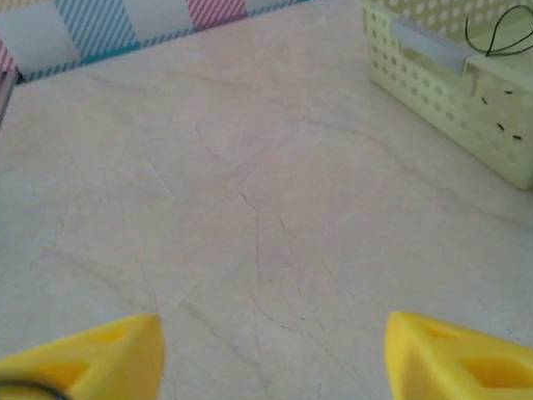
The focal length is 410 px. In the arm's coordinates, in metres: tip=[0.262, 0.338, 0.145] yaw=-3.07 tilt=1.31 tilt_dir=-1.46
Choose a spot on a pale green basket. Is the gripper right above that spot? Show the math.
Pale green basket: at (496, 106)
Spot straight below the gripper: below the image
Error right in the image ≈ 0.137 m
Error up in the image ≈ 0.182 m
Image right, in the arm's axes = (cos(yaw), sin(yaw)) = (cos(-3.07), sin(-3.07)) = (-0.997, -0.072)
Image up, in the arm's axes = (-sin(yaw), cos(yaw)) = (0.072, -0.997)
Move = error right * image right + error up * image up = 0.137 * (-0.997, -0.072) + 0.182 * (0.072, -0.997) = (-0.123, -0.191) m
Goal = tip + move = (0.262, 0.338) + (-0.123, -0.191) = (0.139, 0.147) m
Distance to move = sqrt((-0.123)^2 + (-0.191)^2) = 0.227 m
Lined up (within 0.02 m)? 0.227 >= 0.02, so no
